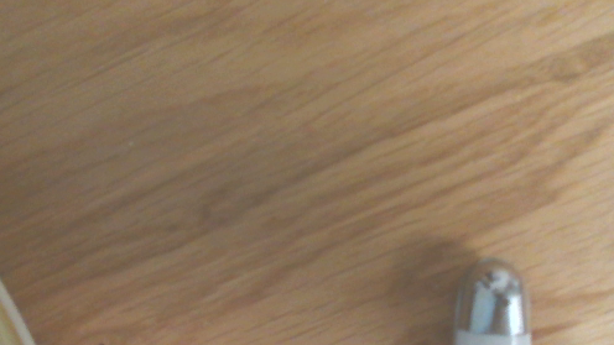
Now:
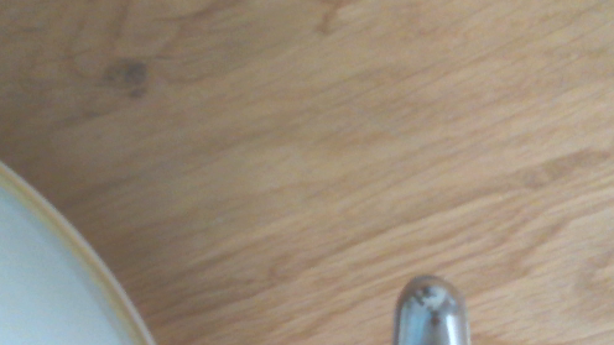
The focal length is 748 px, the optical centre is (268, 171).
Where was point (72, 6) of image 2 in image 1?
out of view
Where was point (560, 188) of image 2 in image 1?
[598, 82]
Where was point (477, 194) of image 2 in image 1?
[485, 95]
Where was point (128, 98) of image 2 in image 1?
out of view
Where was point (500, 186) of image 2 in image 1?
[517, 81]
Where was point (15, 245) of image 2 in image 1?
out of view
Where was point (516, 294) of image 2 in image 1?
[542, 229]
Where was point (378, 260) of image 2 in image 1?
[353, 190]
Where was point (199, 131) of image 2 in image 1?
[101, 20]
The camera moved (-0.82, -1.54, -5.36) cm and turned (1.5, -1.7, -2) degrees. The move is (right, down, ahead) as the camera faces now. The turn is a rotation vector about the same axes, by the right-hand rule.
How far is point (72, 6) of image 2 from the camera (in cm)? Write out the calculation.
In image 1: out of view, so can't triangulate
Depth ≈ 19.9 cm
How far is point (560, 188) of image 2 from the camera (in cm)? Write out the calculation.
In image 1: (598, 82)
Lens distortion: small
Corrected for the turn = (598, 82) rotated by (-1.5, 1.7, 2) degrees = (627, 113)
Parallax in y = 113 − 188 = -75 px
Pixels from centre = 113 − 171 = -58 px
Depth = (focal length × move down − pixels from centre × move ahead) / parallax = (748 × (-1.54) − (-58) × (-5.36)) / (-75) = (-1151.92 − 310.88) / (-75) = -1462.8 / (-75) = 19.5 cm
